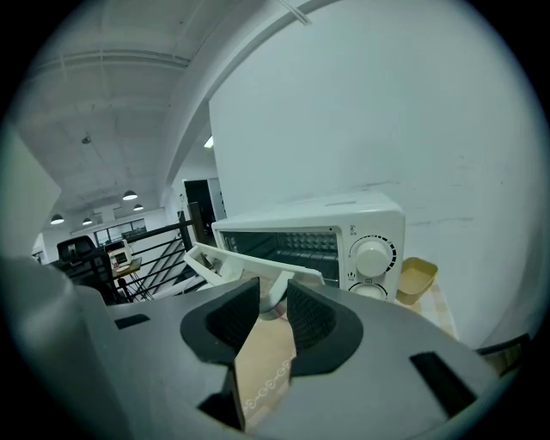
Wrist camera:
**Question:** Pixel (292, 245) is how far from the camera? [cm]
**Answer:** approx. 52.3cm

**Question:** I'd like to know which is nearer the camera: pixel (159, 221) or pixel (247, 197).
**Answer:** pixel (247, 197)

**Question:** What's the distance from my viewpoint to pixel (183, 185)? [cm]
**Answer:** approx. 369.1cm

